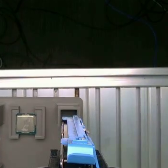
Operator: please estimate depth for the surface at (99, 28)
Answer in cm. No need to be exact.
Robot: 122 centimetres.
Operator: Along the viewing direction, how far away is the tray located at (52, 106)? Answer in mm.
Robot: 346 millimetres.
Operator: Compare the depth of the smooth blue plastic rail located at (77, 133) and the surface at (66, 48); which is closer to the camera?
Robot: The smooth blue plastic rail located at (77, 133).
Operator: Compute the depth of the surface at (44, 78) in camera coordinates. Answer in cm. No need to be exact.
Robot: 36 centimetres.
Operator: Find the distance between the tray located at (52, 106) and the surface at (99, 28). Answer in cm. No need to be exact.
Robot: 97 centimetres.
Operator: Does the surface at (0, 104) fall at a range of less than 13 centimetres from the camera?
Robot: No.
